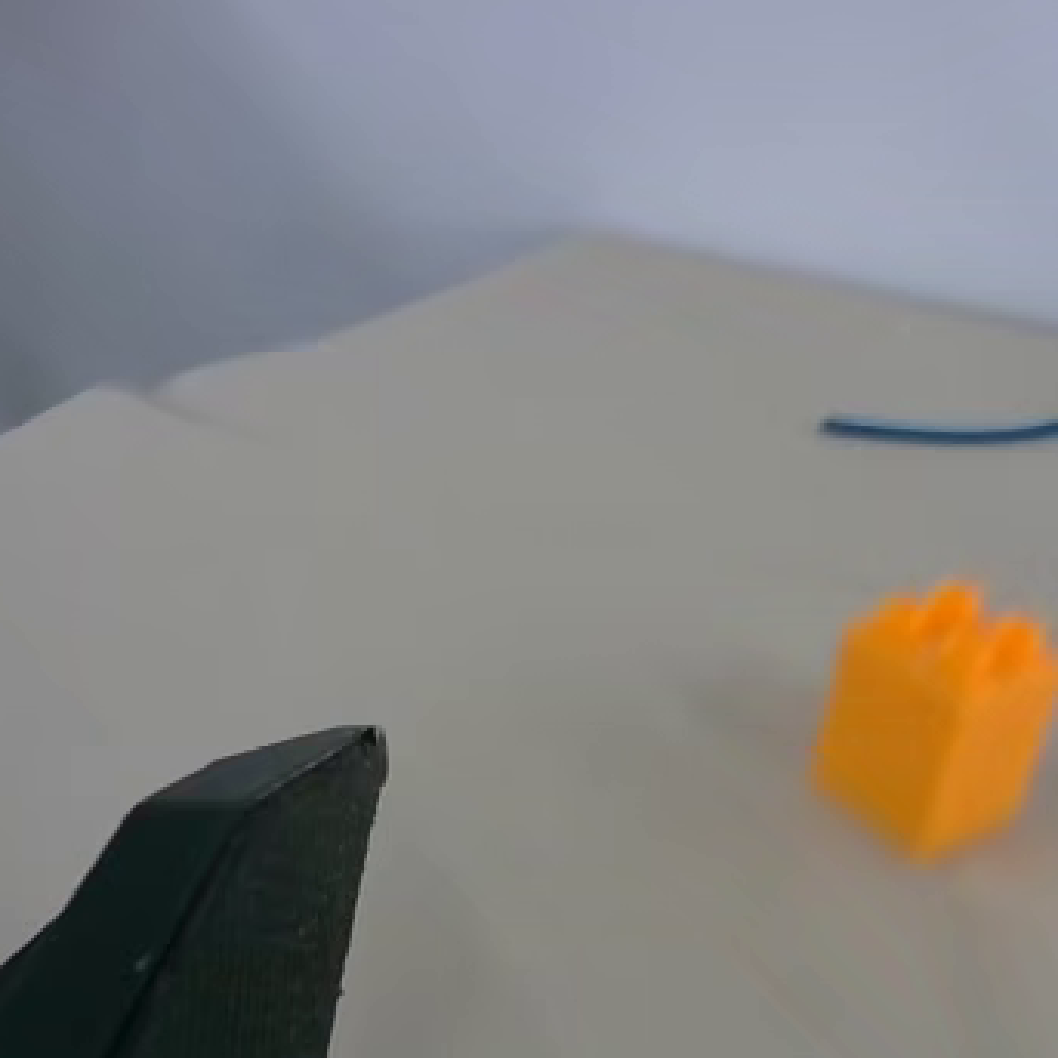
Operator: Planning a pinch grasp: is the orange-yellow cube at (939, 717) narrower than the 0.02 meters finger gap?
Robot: no
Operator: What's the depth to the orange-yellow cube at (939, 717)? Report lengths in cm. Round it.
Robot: 22 centimeters
